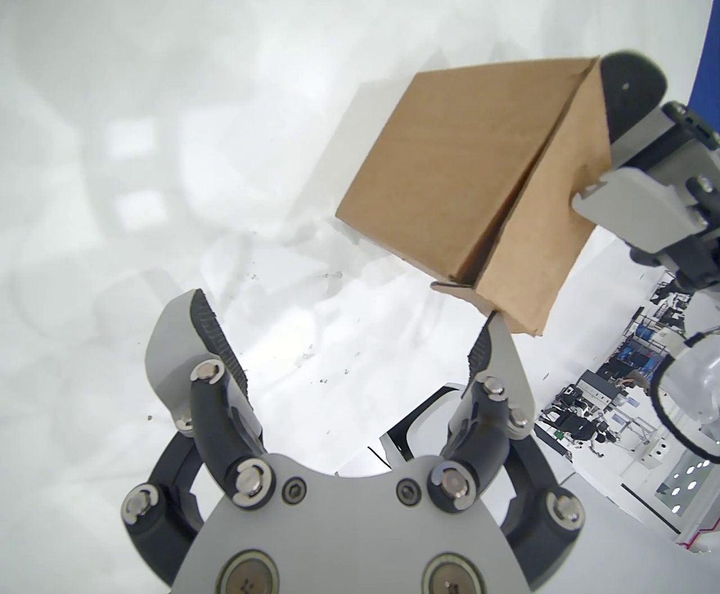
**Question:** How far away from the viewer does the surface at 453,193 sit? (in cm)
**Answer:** 9.7 cm.

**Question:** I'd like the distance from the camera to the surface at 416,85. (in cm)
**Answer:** 12.4 cm.

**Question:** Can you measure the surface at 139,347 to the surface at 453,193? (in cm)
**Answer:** 15.4 cm.

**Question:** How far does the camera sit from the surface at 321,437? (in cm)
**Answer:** 25.2 cm.

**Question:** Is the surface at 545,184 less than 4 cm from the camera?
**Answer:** No.

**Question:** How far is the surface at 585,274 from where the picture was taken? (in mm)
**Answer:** 2782 mm.

